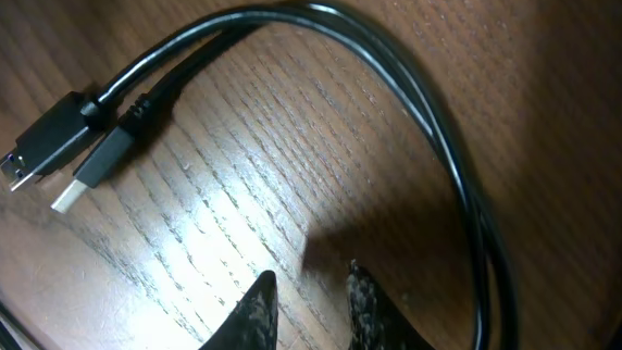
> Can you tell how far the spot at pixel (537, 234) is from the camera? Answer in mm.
~100 millimetres.
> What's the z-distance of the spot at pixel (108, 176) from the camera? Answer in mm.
~118 millimetres.
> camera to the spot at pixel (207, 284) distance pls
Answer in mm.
~117 millimetres.
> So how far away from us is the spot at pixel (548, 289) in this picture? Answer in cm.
~10.1 centimetres.
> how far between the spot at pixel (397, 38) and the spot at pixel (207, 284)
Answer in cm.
~9.7 centimetres.
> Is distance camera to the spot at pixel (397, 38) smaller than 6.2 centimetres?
Nope.
